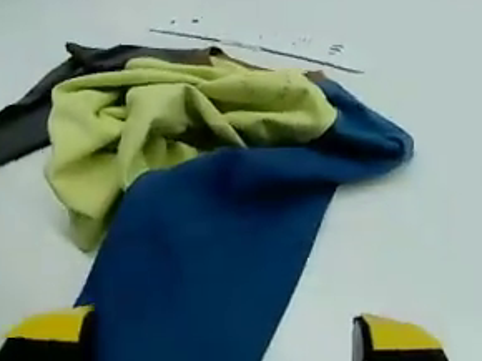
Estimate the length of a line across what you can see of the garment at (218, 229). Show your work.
Real size: about 10.3 cm
Endpoints: (141, 176), (295, 282)
Apparent size = sqrt((295 - 141)^2 + (282 - 176)^2) = 187 px
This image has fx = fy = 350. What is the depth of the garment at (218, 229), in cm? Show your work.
Depth = focal length * real size / apparent size = 350 * 10.3 / 187 = 19.3 cm
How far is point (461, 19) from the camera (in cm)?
42.8
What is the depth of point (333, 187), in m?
0.225
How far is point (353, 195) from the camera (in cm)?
22.4
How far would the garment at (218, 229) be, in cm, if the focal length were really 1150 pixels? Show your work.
Depth = focal length * real size / apparent size = 1150 * 10.3 / 187 = 63.3 cm
